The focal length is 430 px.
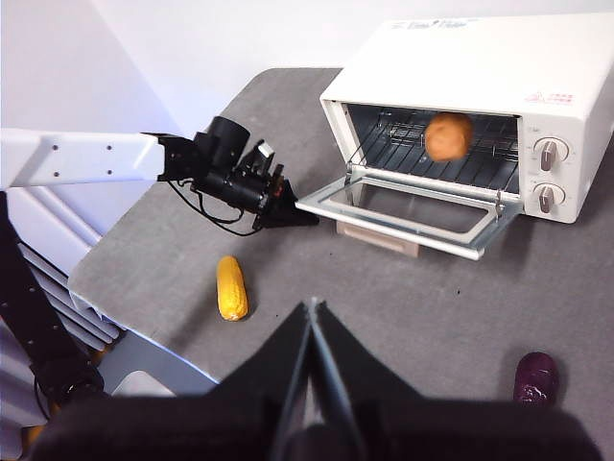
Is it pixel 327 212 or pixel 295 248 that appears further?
pixel 295 248

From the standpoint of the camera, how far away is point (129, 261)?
2.925 ft

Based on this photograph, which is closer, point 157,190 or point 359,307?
point 359,307

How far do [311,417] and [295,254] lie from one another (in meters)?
0.432

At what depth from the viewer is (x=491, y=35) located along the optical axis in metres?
0.605

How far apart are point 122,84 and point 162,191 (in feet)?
2.590

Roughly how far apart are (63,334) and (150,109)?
1.312m

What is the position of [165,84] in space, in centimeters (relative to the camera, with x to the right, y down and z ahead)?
(-54.8, -52.9, 159.5)

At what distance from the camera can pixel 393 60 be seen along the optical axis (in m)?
0.654

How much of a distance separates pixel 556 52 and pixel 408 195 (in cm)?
29.5

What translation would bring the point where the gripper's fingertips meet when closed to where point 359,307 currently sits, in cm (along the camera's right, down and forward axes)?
(6.6, 9.0, 50.4)

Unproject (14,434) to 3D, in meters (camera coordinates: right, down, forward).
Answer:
(-1.097, 0.753, 1.572)

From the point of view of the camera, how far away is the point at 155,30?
1368 mm

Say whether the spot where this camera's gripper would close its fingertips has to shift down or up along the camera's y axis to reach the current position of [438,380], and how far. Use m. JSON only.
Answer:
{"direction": "down", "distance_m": 0.160}

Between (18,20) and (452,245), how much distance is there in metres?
1.435

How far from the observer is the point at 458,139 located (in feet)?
1.917

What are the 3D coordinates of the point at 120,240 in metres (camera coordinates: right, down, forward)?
(-0.425, 0.025, 0.950)

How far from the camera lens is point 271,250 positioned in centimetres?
77.5

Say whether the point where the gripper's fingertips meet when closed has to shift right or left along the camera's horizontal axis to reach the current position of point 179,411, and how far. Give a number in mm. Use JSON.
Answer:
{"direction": "left", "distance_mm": 17}

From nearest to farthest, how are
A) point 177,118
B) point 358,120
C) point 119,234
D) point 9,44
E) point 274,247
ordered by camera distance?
point 358,120
point 274,247
point 119,234
point 9,44
point 177,118

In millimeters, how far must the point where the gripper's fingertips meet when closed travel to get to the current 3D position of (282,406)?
56

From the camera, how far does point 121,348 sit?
5.555 feet

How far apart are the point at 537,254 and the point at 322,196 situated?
12.92 inches

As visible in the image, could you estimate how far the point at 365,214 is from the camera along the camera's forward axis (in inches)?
25.39

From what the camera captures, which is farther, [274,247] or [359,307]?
[274,247]

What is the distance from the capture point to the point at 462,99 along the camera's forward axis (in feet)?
1.750

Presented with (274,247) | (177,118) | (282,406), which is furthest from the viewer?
(177,118)
